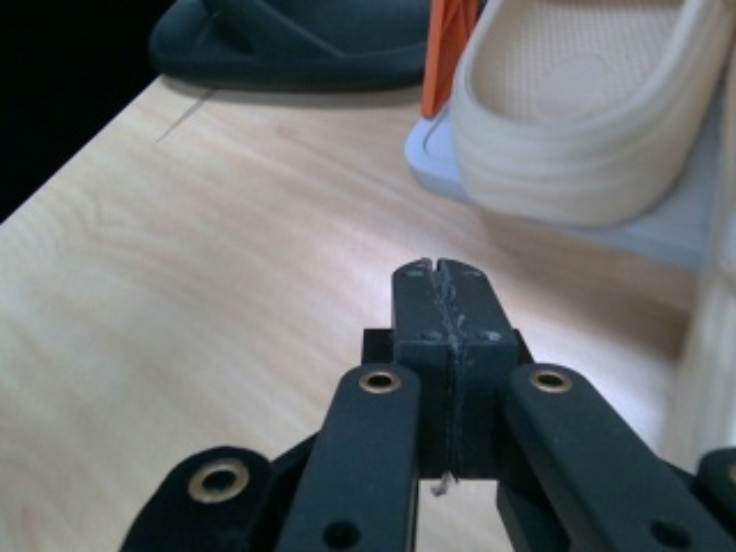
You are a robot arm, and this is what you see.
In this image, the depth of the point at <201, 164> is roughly 31.6 cm.
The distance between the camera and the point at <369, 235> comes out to 23.6 cm.
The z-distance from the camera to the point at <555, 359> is 17.4 cm.
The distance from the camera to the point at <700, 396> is 15.1 cm.
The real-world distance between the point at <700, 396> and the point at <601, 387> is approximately 2.9 cm.
